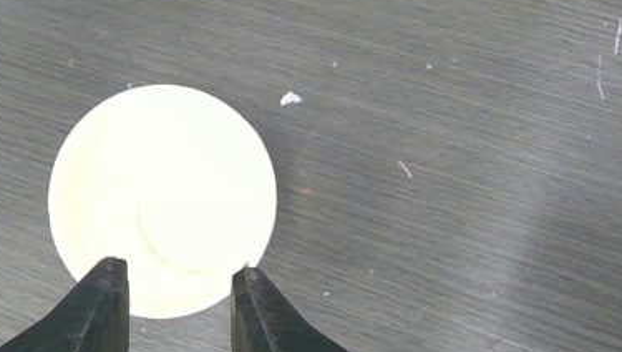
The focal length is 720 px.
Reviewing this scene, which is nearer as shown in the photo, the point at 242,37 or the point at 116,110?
the point at 116,110

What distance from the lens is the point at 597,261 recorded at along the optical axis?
1.150ft

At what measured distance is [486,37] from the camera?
36.1 centimetres

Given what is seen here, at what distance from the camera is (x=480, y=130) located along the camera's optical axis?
35.7cm

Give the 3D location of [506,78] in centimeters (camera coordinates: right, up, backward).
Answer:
(9.0, 4.5, -35.9)

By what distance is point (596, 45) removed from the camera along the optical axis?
1.179ft

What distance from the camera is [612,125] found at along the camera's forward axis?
0.356 metres

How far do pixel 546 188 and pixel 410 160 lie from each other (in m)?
0.063

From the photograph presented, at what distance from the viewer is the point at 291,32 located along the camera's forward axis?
14.29 inches

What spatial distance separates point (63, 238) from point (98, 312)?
0.556 feet

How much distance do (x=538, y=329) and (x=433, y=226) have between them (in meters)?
0.066

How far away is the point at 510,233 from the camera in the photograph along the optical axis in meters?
0.352

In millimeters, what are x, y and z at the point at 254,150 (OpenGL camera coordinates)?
(-22, 10, -268)

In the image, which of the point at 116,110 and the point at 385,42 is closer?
the point at 116,110

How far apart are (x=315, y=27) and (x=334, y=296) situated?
132mm

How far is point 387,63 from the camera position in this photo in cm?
36.0

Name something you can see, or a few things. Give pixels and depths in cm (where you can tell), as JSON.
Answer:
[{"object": "coffee cup", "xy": [161, 201]}, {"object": "worktop", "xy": [526, 122], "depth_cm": 35.7}]
